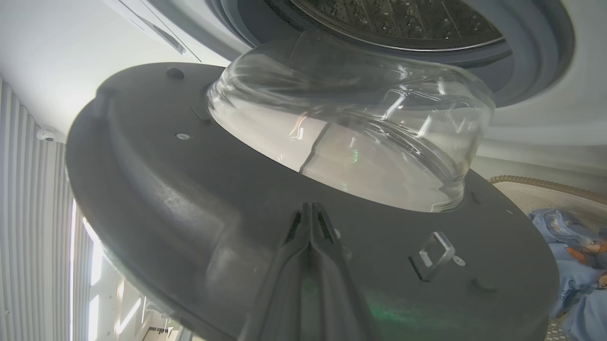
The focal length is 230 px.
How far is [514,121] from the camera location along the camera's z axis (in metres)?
0.322

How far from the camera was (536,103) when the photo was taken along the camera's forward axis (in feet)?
0.879
